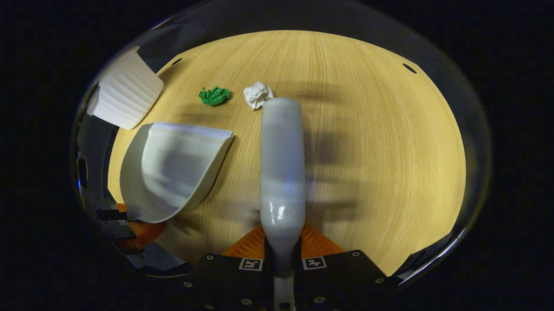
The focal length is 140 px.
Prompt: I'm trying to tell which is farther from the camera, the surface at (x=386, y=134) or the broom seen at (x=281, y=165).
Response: the surface at (x=386, y=134)

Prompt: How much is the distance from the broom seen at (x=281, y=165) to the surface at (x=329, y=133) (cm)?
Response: 9.1 cm

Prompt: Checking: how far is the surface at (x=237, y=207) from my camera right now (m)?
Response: 0.148 m

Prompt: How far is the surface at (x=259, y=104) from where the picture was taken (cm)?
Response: 17.5 cm

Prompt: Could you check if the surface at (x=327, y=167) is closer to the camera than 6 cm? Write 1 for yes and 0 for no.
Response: 0

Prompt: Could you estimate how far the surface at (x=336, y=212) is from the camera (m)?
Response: 0.134 m

